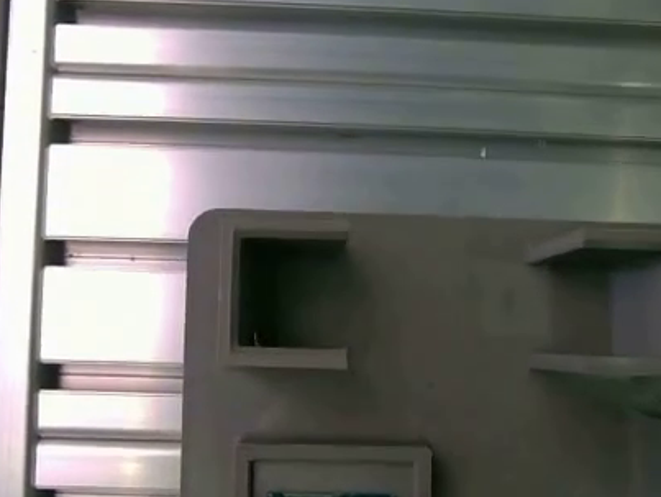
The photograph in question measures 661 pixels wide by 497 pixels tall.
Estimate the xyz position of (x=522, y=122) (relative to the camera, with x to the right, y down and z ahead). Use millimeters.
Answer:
(64, -42, 223)

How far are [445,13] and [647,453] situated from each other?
0.16 meters

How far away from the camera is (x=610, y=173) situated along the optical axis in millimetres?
221

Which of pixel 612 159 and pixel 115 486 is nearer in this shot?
pixel 115 486

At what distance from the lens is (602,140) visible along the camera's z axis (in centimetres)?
22.4

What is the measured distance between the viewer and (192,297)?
0.20 metres

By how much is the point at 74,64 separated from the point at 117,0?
2.5 centimetres

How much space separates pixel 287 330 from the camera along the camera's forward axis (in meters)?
0.20

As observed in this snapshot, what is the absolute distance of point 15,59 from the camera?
21.4 cm

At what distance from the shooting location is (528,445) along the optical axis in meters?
0.20

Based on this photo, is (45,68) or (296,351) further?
(45,68)

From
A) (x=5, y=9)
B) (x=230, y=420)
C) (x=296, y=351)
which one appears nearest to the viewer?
(x=296, y=351)

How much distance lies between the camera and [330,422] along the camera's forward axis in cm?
19.8

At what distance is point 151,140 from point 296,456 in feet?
0.37

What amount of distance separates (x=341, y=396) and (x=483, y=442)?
0.05m

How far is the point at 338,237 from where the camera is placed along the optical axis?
0.17 meters

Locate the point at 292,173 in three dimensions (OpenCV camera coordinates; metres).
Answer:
(-0.012, -0.024, 0.215)

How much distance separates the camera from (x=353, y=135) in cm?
21.9

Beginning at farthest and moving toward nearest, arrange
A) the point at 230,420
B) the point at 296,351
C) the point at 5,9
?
the point at 5,9
the point at 230,420
the point at 296,351

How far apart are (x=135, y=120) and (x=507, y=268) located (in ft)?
0.42

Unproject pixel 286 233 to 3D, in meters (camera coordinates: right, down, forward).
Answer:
(-0.012, -0.004, 0.168)

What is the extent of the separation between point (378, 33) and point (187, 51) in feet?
0.21

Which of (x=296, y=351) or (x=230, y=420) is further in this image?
(x=230, y=420)
